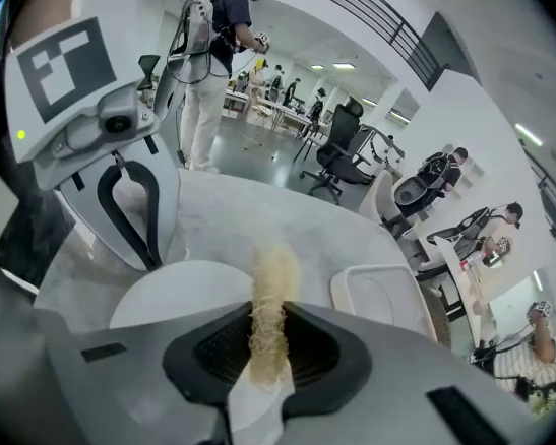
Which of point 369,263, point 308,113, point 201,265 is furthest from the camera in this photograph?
point 308,113

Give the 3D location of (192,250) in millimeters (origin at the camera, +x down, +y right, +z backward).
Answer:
(31, -95, -155)

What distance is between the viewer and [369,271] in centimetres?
21.7

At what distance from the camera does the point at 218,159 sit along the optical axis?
1666mm

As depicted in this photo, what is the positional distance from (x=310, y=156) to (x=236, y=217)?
9.457 feet

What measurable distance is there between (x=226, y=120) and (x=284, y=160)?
1.50m

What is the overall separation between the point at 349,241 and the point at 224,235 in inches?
9.04

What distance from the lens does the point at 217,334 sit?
0.06 metres

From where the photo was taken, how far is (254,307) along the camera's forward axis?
94 millimetres

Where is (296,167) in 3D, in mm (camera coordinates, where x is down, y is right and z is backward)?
(-840, 280, -2247)

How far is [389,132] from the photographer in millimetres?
3213

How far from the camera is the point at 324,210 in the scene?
31.7cm

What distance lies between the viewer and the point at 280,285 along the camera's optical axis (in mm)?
102

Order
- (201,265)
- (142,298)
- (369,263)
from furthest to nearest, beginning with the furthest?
(369,263), (201,265), (142,298)

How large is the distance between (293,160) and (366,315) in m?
2.48

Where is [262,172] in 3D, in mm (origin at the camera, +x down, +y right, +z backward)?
(-617, -185, -1821)

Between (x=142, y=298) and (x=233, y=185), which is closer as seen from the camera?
(x=142, y=298)

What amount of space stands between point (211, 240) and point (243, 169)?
66.87 inches

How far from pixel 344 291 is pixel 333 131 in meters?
1.85

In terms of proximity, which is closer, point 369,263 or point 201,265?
point 201,265

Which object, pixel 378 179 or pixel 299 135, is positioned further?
pixel 299 135

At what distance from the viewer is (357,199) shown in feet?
7.91

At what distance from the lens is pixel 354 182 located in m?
1.72
